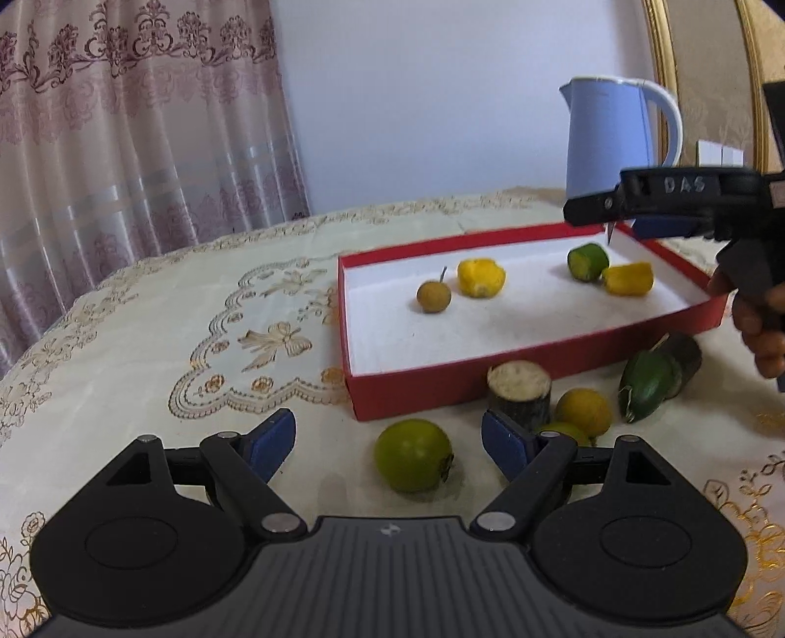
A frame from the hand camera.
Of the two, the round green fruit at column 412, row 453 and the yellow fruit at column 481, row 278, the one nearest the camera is the round green fruit.
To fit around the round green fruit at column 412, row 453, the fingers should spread 0.035 m.
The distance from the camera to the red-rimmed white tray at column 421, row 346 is 0.263 m.
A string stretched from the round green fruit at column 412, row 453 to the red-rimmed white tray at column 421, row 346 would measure 0.116 m.
